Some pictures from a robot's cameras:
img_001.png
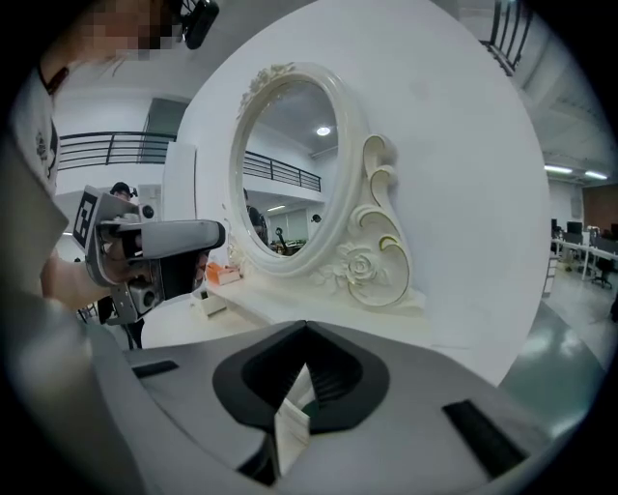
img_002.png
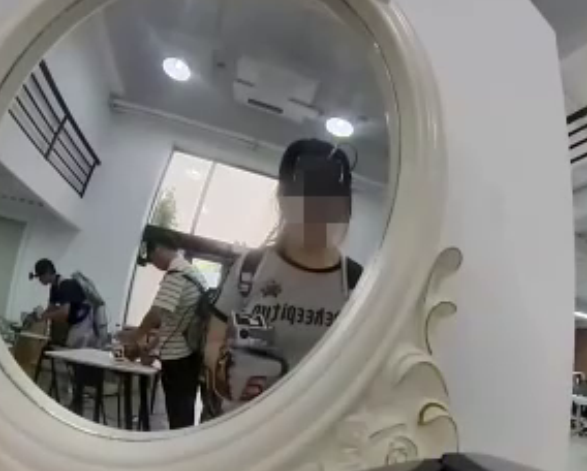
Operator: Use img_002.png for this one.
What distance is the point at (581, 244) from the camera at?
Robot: 2111mm
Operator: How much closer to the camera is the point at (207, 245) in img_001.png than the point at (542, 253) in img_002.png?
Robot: 274mm
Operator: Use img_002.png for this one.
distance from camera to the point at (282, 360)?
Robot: 261mm
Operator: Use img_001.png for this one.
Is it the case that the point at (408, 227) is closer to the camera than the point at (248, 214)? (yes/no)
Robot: yes
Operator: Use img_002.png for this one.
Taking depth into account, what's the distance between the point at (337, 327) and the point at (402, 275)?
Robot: 79mm
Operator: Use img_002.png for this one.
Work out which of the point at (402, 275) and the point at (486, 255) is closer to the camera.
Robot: the point at (402, 275)
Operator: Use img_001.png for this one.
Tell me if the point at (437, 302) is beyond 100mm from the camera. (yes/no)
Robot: yes
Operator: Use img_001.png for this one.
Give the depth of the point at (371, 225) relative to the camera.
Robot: 234mm
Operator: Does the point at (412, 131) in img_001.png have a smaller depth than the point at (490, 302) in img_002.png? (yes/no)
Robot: yes
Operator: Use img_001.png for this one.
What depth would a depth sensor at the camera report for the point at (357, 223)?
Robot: 245mm
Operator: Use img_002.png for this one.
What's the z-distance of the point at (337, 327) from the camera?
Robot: 270mm
